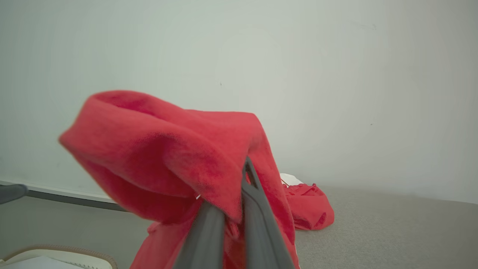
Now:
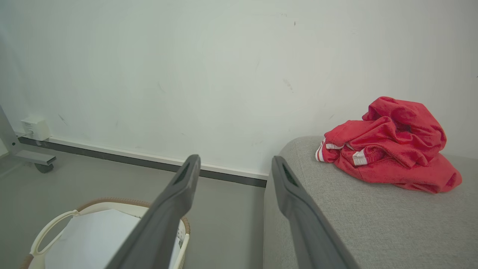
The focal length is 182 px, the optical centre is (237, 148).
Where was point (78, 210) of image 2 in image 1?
[4, 260]
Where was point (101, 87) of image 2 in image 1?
[44, 130]
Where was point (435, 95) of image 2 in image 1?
[339, 140]
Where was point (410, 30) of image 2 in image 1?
[311, 92]
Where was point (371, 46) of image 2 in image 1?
[282, 104]
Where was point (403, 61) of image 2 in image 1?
[310, 115]
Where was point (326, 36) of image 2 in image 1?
[246, 95]
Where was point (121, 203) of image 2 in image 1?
[51, 249]
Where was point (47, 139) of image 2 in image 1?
out of view
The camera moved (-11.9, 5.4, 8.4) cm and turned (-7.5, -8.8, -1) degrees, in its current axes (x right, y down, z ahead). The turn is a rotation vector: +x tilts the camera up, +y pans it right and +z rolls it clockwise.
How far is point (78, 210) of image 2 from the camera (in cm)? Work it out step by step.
Match in image 1: (4, 260)
Lens distortion: too large to triangulate
Depth by eye ≈ 43.7 cm
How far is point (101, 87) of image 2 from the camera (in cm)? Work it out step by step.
Match in image 1: (44, 130)
Lens distortion: too large to triangulate
Depth by eye ≈ 66.1 cm
